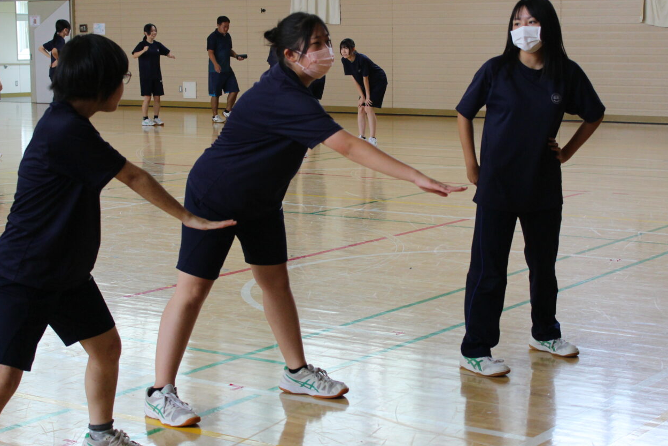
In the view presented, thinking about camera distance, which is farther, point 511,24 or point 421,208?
point 421,208

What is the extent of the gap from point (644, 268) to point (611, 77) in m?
12.8

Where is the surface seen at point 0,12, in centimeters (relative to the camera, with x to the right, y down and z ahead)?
(-851, -536, 2567)

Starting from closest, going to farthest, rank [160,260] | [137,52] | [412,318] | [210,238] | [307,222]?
[210,238] → [412,318] → [160,260] → [307,222] → [137,52]

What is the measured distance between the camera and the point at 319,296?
5446mm

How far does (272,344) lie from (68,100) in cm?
200

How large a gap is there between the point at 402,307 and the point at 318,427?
180cm

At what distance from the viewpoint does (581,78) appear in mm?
4084

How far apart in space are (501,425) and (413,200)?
18.8ft

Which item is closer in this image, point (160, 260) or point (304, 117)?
point (304, 117)

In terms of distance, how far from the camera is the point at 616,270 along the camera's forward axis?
6022 millimetres

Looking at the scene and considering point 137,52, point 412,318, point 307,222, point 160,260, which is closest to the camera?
point 412,318

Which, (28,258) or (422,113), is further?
(422,113)

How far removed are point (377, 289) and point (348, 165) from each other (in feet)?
21.5

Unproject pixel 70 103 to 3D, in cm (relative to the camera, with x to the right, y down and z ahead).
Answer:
(-74, -34, 282)

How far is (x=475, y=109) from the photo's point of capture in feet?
13.5

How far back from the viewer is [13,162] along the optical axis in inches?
469

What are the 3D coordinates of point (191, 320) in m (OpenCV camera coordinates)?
(-0.51, 0.35, 3.61)

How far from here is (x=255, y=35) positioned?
2100 centimetres

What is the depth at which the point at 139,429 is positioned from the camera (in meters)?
3.46

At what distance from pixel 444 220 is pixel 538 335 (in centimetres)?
362

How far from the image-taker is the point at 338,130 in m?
3.18

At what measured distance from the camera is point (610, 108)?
18218 mm
